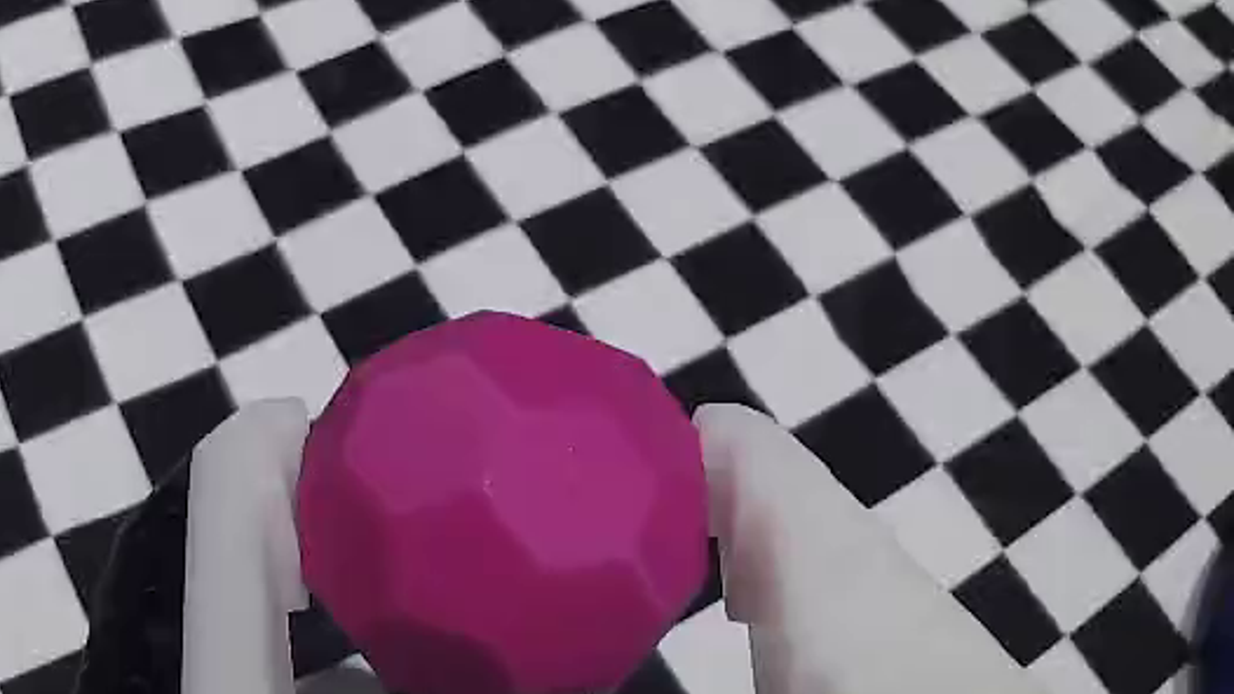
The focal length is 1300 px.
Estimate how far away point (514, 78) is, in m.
0.263
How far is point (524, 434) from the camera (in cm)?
10.2
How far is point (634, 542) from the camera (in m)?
0.101
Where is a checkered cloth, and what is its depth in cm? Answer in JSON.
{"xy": [167, 83], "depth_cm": 25.8}
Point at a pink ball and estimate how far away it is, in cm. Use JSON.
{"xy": [500, 495], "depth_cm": 9.9}
